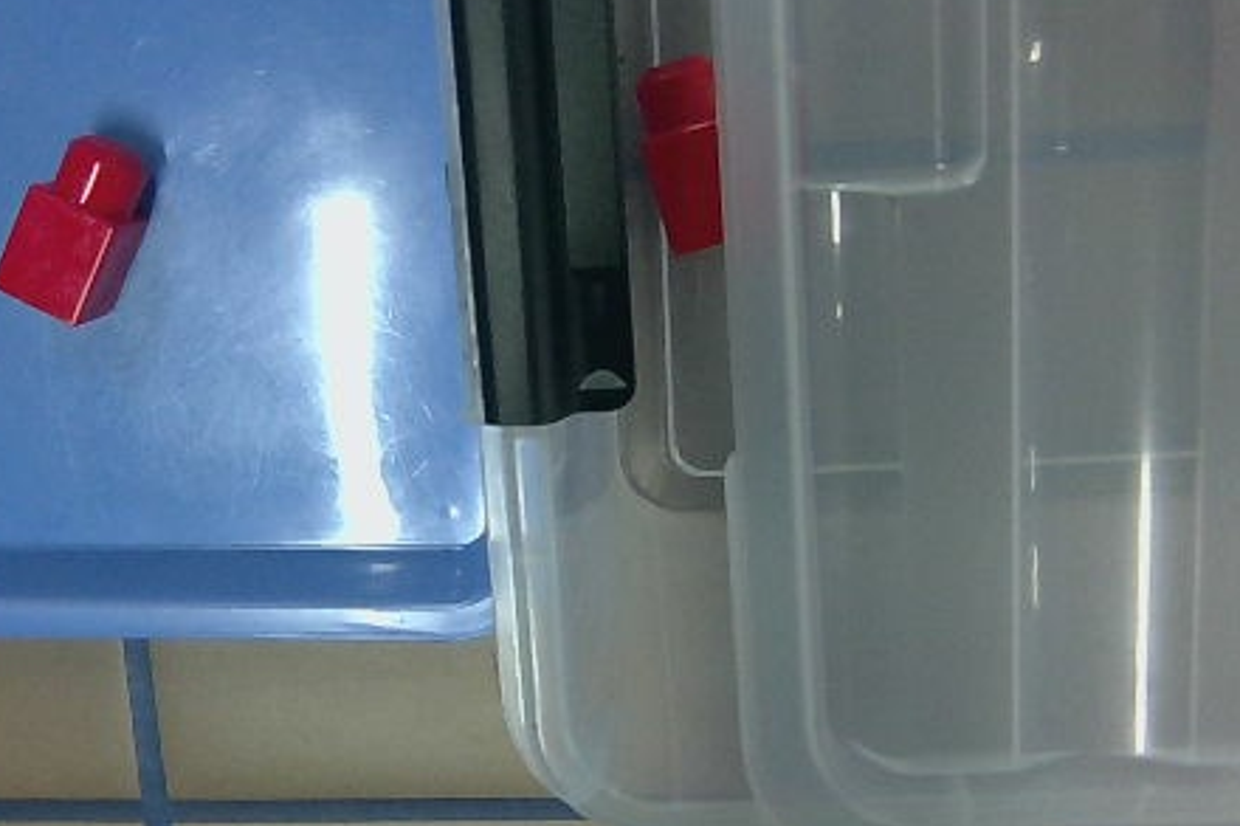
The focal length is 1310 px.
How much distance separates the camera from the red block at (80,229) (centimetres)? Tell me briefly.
42.0 cm.
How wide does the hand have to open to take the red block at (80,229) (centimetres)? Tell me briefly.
Approximately 3.7 cm.
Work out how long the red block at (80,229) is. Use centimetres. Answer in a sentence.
It measures roughly 6.0 cm.
